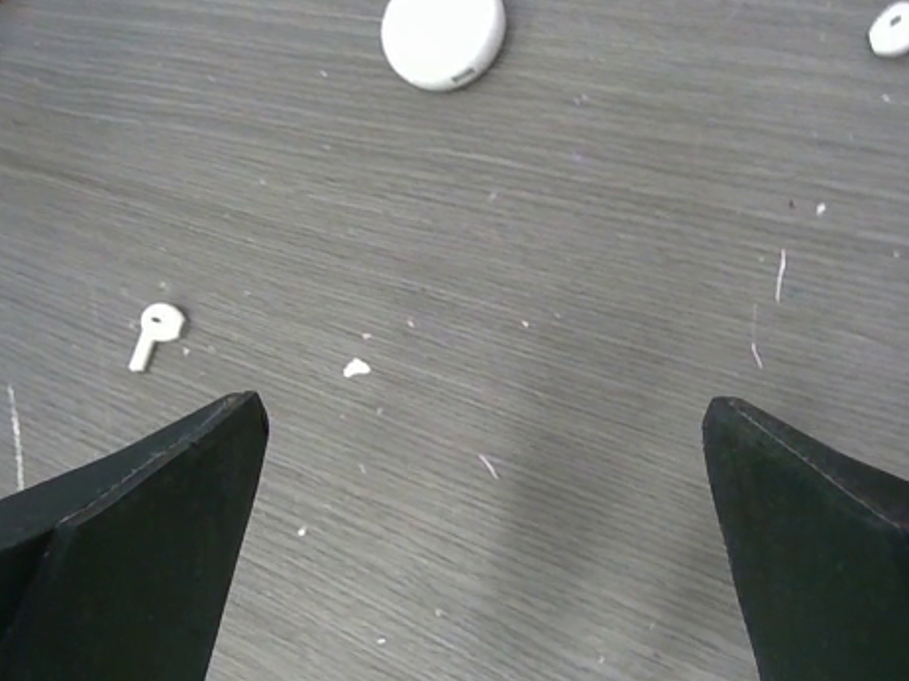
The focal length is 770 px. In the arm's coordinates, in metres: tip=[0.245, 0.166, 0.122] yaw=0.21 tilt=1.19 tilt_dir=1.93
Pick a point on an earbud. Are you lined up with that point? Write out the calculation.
Earbud: pixel (902, 28)
Going straight down, the gripper lands at: (605, 469)
Offset right in the picture ≈ 0.102 m
Offset up in the picture ≈ 0.131 m
Picture right, in the arm's axes = (cos(yaw), sin(yaw)) = (cos(0.21), sin(0.21)) = (0.978, 0.208)
Picture up, in the arm's axes = (-sin(yaw), cos(yaw)) = (-0.208, 0.978)
Move = offset right × picture right + offset up × picture up = 0.102 × (0.978, 0.208) + 0.131 × (-0.208, 0.978) = (0.073, 0.149) m
Goal = tip + move = (0.245, 0.166) + (0.073, 0.149) = (0.318, 0.315) m
Distance to move = √(0.073² + 0.149²) = 0.166 m
Lined up (within 0.02 m)? 0.166 ≥ 0.02, so no
